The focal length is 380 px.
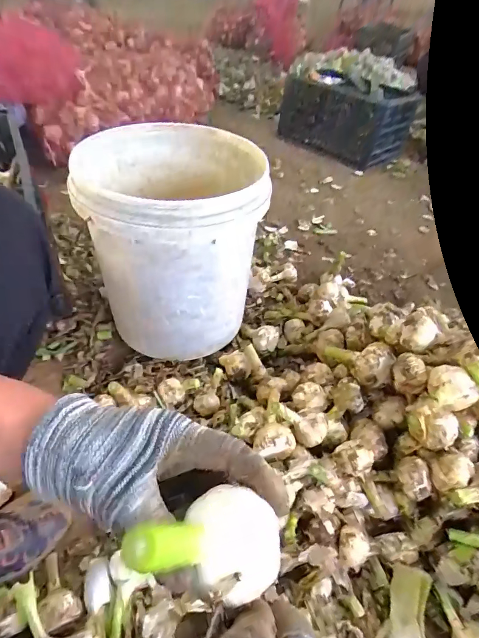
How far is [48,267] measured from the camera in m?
0.348

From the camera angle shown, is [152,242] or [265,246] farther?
[265,246]

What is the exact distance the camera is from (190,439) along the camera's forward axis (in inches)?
8.97

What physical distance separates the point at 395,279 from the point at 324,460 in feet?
1.982

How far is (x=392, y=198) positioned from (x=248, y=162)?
0.755 meters

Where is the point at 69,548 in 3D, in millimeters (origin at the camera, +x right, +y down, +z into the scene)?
(-224, 302, 496)

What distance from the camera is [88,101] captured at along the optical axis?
1.076 metres

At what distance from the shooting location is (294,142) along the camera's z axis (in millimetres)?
1520

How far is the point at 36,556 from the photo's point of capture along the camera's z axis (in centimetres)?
46.5

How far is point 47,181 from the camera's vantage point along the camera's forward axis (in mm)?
1054

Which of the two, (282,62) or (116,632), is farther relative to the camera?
(282,62)

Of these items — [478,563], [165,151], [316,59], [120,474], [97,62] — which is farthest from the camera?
[316,59]

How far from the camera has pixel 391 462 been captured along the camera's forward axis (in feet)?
1.774

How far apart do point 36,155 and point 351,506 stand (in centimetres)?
111.7

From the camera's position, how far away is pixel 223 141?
0.662 meters

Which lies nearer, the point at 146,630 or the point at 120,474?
the point at 120,474

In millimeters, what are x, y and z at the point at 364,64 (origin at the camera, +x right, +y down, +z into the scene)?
(742, -1515, 2240)

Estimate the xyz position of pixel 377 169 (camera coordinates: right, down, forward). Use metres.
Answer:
(0.518, -0.561, 1.418)

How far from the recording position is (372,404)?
0.589 metres

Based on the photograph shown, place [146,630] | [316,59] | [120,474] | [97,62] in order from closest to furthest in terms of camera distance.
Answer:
[120,474]
[146,630]
[97,62]
[316,59]

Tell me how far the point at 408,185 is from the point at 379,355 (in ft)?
3.493

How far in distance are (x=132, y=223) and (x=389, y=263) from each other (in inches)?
30.05

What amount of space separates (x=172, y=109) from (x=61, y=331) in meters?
0.966
